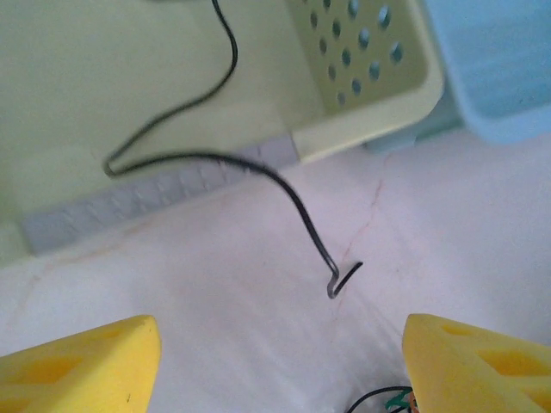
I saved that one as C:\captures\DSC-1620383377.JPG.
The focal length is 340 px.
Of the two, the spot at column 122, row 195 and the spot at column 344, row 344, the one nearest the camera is the spot at column 122, row 195.
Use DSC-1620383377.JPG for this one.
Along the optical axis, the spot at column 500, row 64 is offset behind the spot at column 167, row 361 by 61 mm.
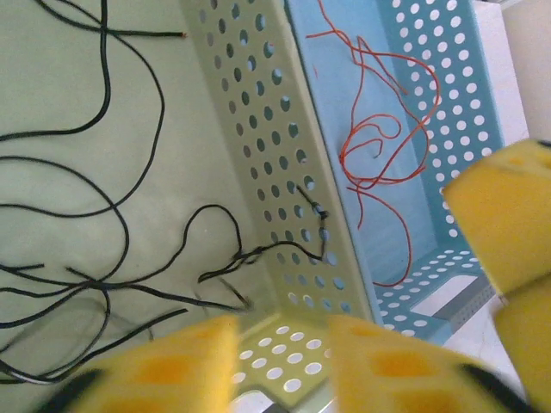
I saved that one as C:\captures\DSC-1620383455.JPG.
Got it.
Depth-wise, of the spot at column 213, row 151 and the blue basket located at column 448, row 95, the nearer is the spot at column 213, row 151.
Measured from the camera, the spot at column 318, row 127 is 176 mm away.
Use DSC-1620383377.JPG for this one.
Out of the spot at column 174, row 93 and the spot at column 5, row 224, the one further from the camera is the spot at column 174, row 93.
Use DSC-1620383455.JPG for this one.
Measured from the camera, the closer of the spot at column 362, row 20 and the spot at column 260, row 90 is the spot at column 260, row 90.
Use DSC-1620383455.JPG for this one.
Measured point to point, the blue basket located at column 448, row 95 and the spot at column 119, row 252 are 308 mm apart.
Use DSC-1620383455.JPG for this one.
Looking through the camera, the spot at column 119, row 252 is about 189 mm away.
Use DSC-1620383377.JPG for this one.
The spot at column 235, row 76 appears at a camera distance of 187 mm.
